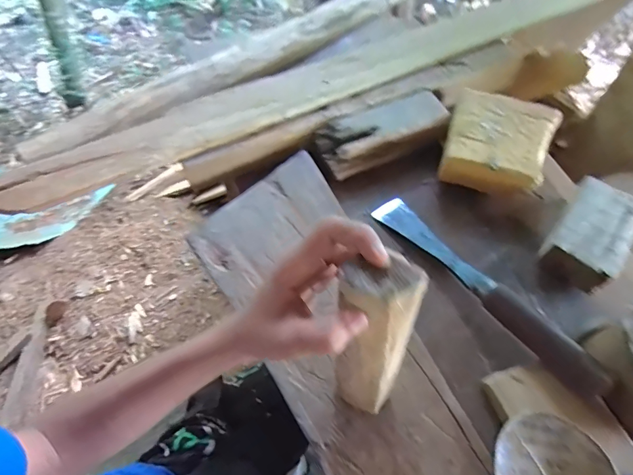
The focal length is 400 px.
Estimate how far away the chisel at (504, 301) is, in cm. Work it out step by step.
Edges: (384, 203), (605, 393)
True size ≈ 28.8 cm
Apparent size = √((605 - 384)² + (393 - 203)²) = 291 px
Depth = focal length · true size / apparent size = 400 · 28.8 / 291 = 39.6 cm
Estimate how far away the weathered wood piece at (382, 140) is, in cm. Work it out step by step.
Edges: (320, 159), (448, 109)
True size ≈ 16.3 cm
Apparent size = √((448 - 320)² + (159 - 109)²) = 137 px
Depth = focal length · true size / apparent size = 400 · 16.3 / 137 = 47.6 cm
